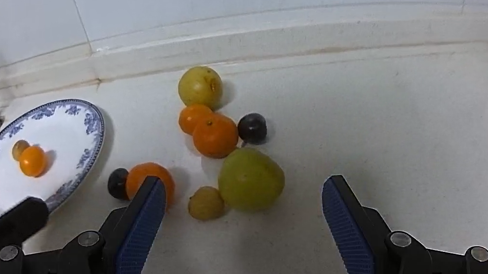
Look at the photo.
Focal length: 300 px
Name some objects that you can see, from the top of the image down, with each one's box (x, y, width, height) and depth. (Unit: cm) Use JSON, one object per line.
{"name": "green round fruit", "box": [178, 66, 45, 44], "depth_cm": 29.9}
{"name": "small orange fruit", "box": [179, 104, 34, 32], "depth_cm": 28.3}
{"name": "small orange fruit", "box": [193, 113, 46, 46], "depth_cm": 25.2}
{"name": "dark purple fruit", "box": [237, 113, 31, 31], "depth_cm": 26.3}
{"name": "small orange fruit", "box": [19, 146, 28, 31], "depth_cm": 25.7}
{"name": "green round fruit", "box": [218, 148, 67, 64], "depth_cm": 19.4}
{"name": "small orange fruit", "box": [125, 162, 50, 45], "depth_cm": 21.5}
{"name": "dark purple fruit", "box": [107, 168, 22, 33], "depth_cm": 23.1}
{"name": "green round fruit", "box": [188, 186, 37, 35], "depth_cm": 20.6}

